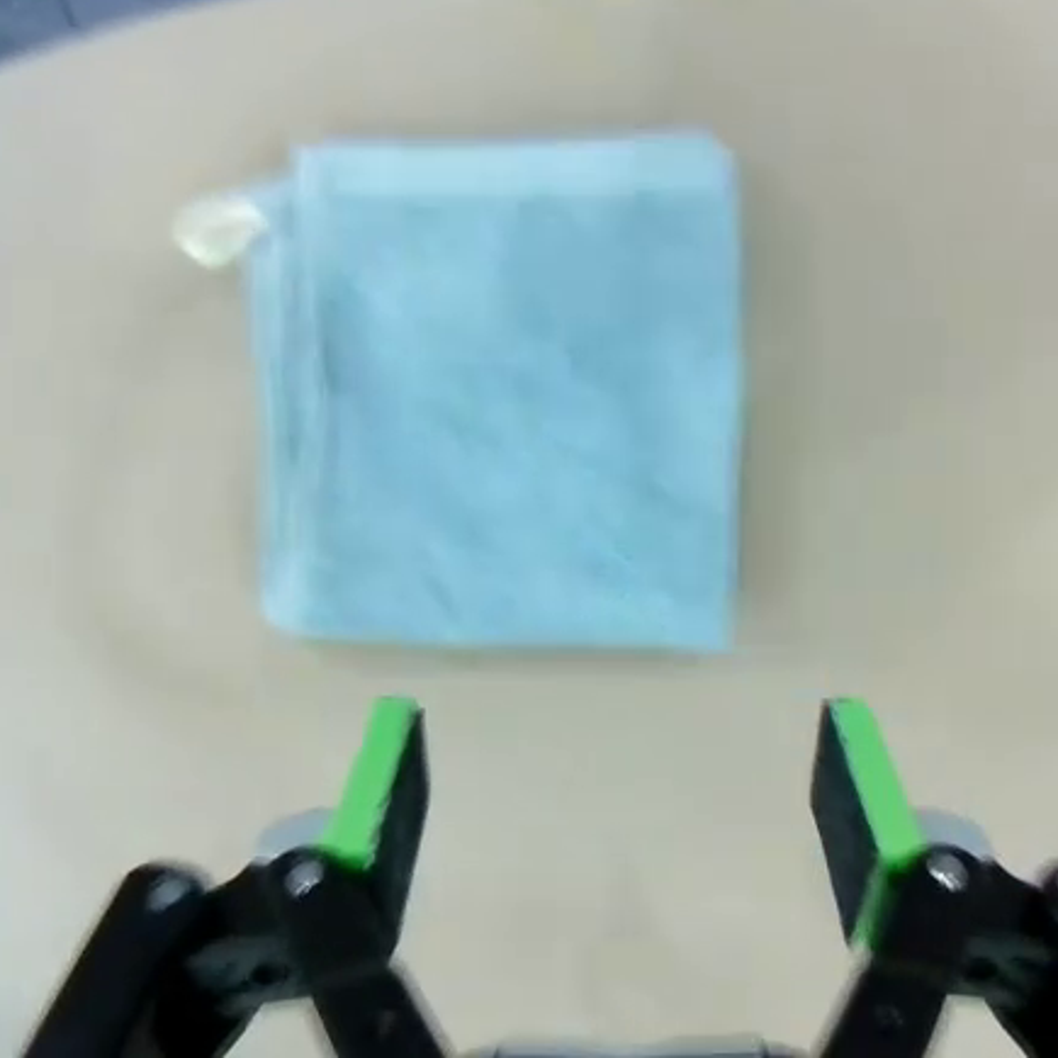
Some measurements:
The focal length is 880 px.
Let me know whether the folded light blue-grey towel exceeds 35 cm in width. Return a boolean. -> False
Estimate the distance from the camera to the folded light blue-grey towel. Use centimetres. Just the number. -> 30.5
